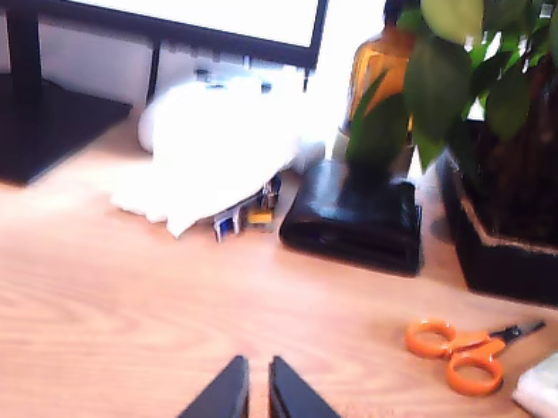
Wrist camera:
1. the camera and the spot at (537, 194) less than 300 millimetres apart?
no
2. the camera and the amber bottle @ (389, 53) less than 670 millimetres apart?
yes
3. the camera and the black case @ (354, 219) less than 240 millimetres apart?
no
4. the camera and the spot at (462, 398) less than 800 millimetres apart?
yes
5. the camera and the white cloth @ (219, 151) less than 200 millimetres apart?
no
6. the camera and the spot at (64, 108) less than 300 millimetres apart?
no
